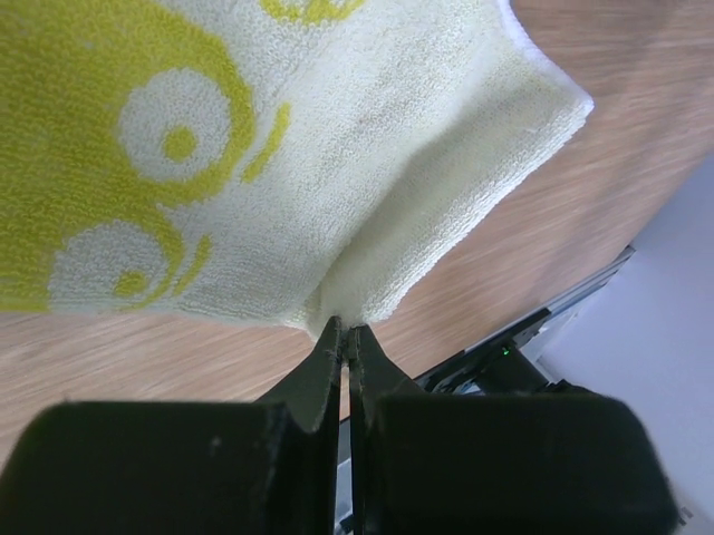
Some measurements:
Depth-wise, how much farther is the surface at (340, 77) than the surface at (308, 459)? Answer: roughly 6.8 centimeters
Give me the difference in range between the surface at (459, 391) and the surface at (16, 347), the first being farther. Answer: roughly 34.3 centimeters
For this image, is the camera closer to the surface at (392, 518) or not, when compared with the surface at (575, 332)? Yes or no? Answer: yes
